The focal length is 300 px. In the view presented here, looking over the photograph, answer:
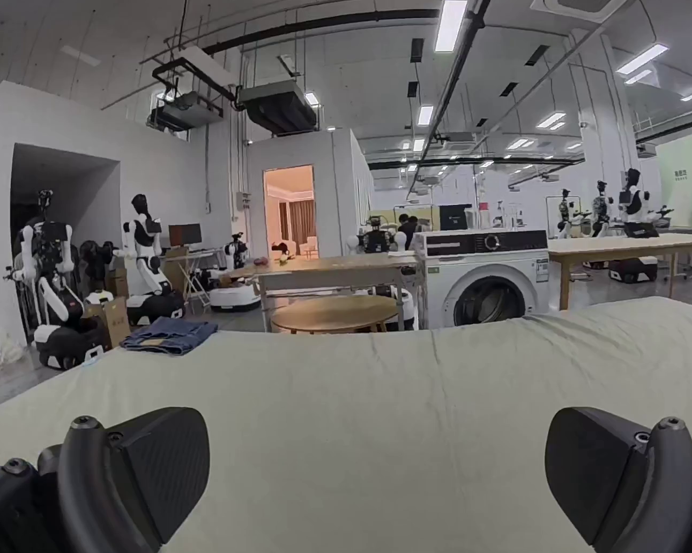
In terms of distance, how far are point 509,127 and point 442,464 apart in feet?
30.019

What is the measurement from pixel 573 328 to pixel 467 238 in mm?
637

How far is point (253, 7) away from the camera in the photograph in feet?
11.481

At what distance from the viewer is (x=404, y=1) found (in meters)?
3.551

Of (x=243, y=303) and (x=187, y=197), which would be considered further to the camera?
(x=187, y=197)

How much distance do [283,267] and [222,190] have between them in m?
4.911

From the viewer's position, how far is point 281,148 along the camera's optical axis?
6.182m

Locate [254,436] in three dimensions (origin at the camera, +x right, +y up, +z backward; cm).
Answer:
(-14.9, -25.5, -43.5)

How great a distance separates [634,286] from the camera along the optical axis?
269.9 cm

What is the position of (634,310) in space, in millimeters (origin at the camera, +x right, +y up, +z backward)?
(930, -128, -688)

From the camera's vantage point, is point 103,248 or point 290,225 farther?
point 290,225

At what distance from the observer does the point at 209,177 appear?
18.553ft

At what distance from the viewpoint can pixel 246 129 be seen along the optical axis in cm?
611.2

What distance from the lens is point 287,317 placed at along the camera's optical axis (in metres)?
1.740

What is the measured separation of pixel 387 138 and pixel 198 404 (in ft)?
28.062

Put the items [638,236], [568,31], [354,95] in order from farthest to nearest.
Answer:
[354,95]
[568,31]
[638,236]

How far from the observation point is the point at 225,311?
148.96 inches

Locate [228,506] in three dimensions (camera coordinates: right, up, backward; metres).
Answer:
(-0.147, -0.276, -0.284)

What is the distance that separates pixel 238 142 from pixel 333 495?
22.163 feet

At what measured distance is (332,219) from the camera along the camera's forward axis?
626.1 centimetres

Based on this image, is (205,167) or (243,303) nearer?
(243,303)

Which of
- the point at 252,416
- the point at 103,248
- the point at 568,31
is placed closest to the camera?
the point at 252,416

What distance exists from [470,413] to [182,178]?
6282 mm
